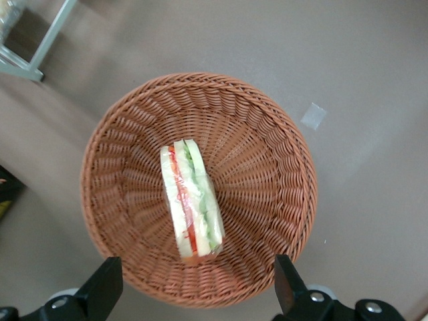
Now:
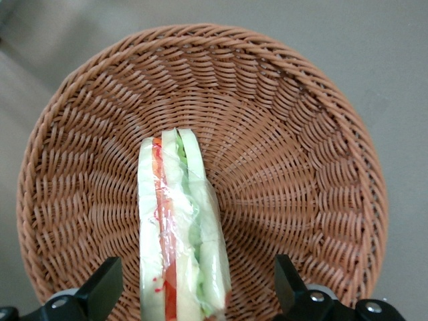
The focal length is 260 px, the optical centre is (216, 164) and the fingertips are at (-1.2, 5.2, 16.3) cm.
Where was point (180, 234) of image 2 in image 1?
[194, 207]
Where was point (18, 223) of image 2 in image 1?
[82, 208]
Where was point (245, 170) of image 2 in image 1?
[230, 164]
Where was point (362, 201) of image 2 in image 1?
[302, 181]
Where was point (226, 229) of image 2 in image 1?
[220, 203]
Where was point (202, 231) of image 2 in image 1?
[206, 204]
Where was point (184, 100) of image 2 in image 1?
[186, 118]
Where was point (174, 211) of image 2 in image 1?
[189, 194]
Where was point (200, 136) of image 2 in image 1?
[199, 143]
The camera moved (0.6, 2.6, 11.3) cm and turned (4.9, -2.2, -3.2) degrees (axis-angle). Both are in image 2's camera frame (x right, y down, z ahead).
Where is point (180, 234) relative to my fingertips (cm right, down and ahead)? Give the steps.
Same point in image 1: (194, 207)
Lens distortion: small
With the camera's turn undone = (194, 207) rotated by (-4.9, 2.2, 3.2) degrees = (201, 229)
Disparity in x = 201 − 180 = 21 px
Pixels from centre = 201 − 216 = -15 px
Depth = (focal length × move right − pixels from centre × move ahead) ÷ disparity = (260 × 0.6 − (-15) × 11.3) ÷ 21 = (156 − (-169.5)) ÷ 21 = 325.5 ÷ 21 = 15.5 cm
Right of the camera = (x − centre x) × depth ÷ focal length = (180 − 216) × 15.5 ÷ 260 = -2.1 cm
Down from the camera = (y − centre y) × depth ÷ focal length = (234 − 164) × 15.5 ÷ 260 = 4.2 cm
Offset = (right, down, depth) − fingertips = (-2.1, 4.2, 15.5) − (-1.2, 5.2, 16.3) = (-0.9, -1.0, -0.8) cm
Would closing now pinch that exact spot? maybe
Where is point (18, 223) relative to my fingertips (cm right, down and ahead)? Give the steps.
Same point in image 1: (82, 208)
Lens distortion: small
With the camera's turn undone = (82, 208) rotated by (-4.9, 2.2, 3.2) degrees = (89, 223)
Disparity in x = 89 − 18 = 71 px
Pixels from centre = 89 − 216 = -127 px
Depth = (focal length × move right − pixels from centre × move ahead) ÷ disparity = (260 × 0.6 − (-127) × 11.3) ÷ 71 = (156 − (-1435.1)) ÷ 71 = 1591.1 ÷ 71 = 22.4 cm
Right of the camera ≈ -17.2 cm
Down from the camera ≈ 5.2 cm
Offset = (right, down, depth) − fingertips = (-17.2, 5.2, 22.4) − (-1.2, 5.2, 16.3) = (-16.0, 0.0, 6.1) cm
Would closing now pinch that exact spot? no
